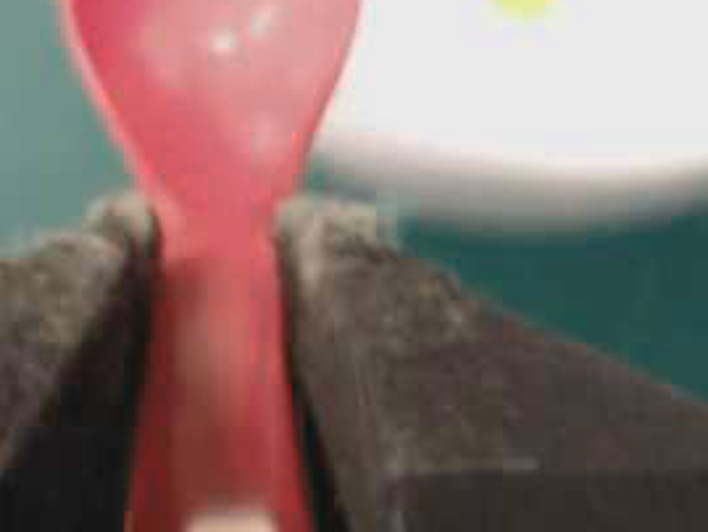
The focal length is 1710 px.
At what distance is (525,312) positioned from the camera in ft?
1.065

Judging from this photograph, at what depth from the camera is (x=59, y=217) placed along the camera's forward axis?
0.341 metres

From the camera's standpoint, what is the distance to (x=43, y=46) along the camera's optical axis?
36.7 cm

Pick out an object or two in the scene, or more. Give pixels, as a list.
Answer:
- spoon [214, 43]

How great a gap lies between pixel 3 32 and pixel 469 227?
11.4cm

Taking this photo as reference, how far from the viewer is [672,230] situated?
33.4 cm

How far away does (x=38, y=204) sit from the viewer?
342 millimetres

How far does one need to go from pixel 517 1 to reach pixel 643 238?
0.056m

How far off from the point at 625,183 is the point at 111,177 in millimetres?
118

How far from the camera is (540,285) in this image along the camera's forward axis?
327 millimetres

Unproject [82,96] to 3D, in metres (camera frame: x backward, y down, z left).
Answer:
(-0.359, -0.036, 0.057)

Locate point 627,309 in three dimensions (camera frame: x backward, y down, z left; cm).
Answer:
(-32.4, 0.8, -5.1)

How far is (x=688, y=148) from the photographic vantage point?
0.265m

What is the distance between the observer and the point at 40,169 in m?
0.347

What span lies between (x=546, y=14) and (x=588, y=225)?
0.070 meters
